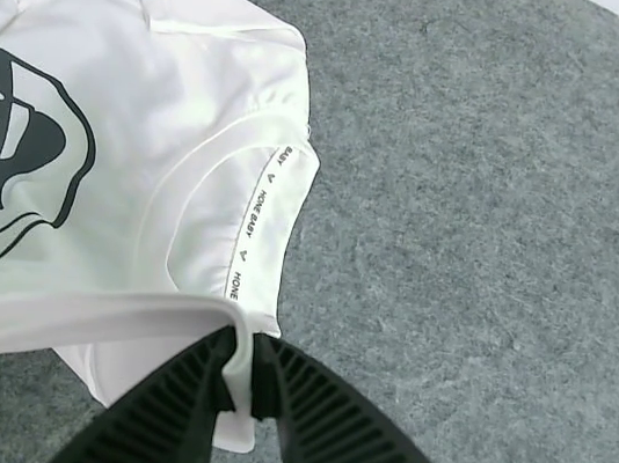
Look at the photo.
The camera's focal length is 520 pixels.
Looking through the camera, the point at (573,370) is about 28 cm away.
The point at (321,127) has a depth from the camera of 30 cm.
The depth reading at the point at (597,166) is 33 cm.
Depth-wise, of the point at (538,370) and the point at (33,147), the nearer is the point at (33,147).
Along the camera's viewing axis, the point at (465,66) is 34 cm out.
